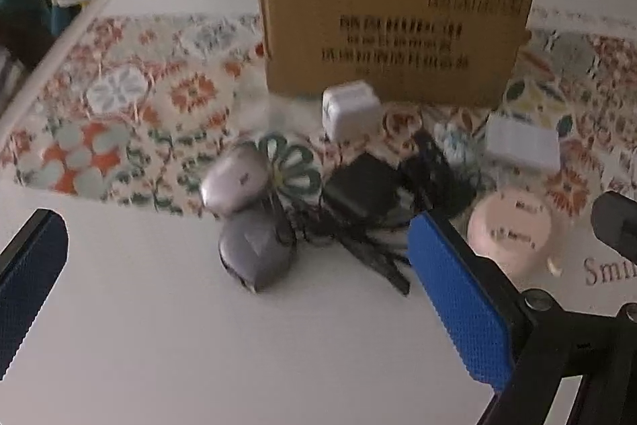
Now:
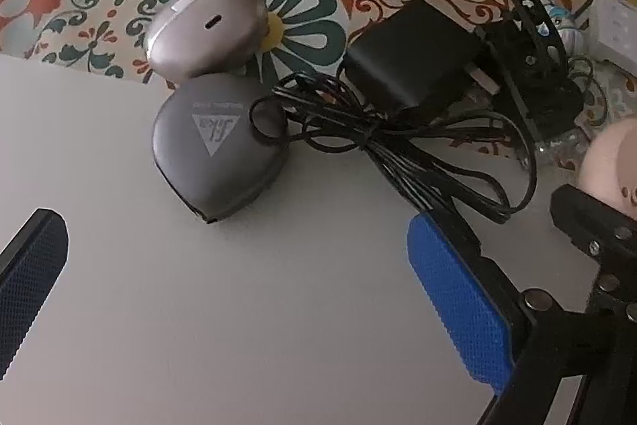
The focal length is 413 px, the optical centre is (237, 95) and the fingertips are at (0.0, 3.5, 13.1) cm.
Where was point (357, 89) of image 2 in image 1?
[331, 209]
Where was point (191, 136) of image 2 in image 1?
[244, 246]
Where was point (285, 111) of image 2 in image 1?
[293, 226]
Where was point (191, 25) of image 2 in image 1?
[231, 182]
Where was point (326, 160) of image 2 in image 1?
[318, 252]
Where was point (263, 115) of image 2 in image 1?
[282, 229]
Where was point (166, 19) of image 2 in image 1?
[212, 177]
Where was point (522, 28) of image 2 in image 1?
[426, 161]
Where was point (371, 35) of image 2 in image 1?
[337, 176]
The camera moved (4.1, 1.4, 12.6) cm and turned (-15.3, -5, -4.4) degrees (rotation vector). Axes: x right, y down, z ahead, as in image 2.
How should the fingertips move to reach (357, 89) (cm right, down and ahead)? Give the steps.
Match in image 1: (331, 209)
Lens distortion: too large to triangulate
Depth ≈ 17.3 cm
Right of the camera ≈ 5.2 cm
Down from the camera ≈ -0.2 cm
From the fingertips = (right, down, depth) − fingertips = (5.2, -0.2, 17.3) − (0.0, 3.5, 13.1) = (5.2, -3.7, 4.2) cm
Is that point where the fingertips would close? no
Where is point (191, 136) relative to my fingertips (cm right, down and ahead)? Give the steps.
Match in image 1: (244, 246)
Lens distortion: small
Without the rotation = (244, 246) rotated by (15.3, 5, 4.4) degrees = (272, 131)
Parallax in x = 272 − 191 = 81 px
Pixels from centre = 272 − 237 = 35 px
Depth = (focal length × move right − pixels from centre × move ahead) ÷ parallax = (413 × 4.1 − 35 × 12.6) ÷ 81 = (1693.3 − 441) ÷ 81 = 1252.3 ÷ 81 = 15.5 cm
Right of the camera = (x − centre x) × depth ÷ focal length = (191 − 237) × 15.5 ÷ 413 = -1.7 cm
Down from the camera = (y − centre y) × depth ÷ focal length = (136 − 95) × 15.5 ÷ 413 = 1.5 cm
From the fingertips = (right, down, depth) − fingertips = (-1.7, 1.5, 15.5) − (0.0, 3.5, 13.1) = (-1.7, -2.0, 2.4) cm
Is that point where the fingertips would close? no
